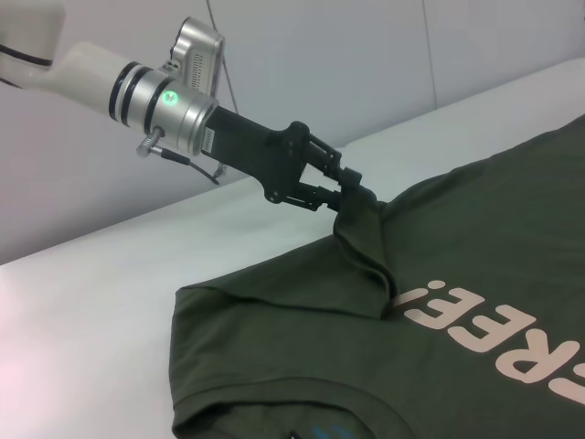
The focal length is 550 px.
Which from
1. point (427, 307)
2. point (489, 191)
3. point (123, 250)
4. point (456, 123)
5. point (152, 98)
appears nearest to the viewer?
point (427, 307)

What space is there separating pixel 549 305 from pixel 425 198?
0.802 ft

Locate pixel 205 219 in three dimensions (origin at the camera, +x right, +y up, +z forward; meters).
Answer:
(-0.124, 0.003, 0.741)

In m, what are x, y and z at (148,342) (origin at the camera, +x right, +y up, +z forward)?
(-0.125, -0.101, 0.466)

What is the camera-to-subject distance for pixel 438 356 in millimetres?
357

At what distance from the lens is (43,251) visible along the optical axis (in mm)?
761

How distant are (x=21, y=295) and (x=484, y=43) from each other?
0.894 meters

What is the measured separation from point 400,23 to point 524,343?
751mm

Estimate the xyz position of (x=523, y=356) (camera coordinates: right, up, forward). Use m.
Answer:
(0.137, -0.082, 0.339)

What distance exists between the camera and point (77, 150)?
2.624 ft

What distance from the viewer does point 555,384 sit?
1.017 ft

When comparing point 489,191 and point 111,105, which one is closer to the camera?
point 111,105

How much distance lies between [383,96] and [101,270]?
1.920 feet

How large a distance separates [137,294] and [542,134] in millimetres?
543

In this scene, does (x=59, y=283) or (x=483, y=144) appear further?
(x=483, y=144)

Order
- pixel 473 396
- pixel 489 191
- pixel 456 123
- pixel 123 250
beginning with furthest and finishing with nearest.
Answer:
pixel 456 123
pixel 123 250
pixel 489 191
pixel 473 396

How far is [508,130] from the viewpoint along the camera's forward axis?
79.5 centimetres

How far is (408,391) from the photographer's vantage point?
33.2 cm

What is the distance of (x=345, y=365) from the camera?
1.207ft

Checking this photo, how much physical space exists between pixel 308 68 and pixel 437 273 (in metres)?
0.557

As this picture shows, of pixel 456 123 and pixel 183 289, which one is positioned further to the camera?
pixel 456 123

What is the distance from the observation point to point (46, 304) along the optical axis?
591 millimetres

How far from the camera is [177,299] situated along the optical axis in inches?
19.70
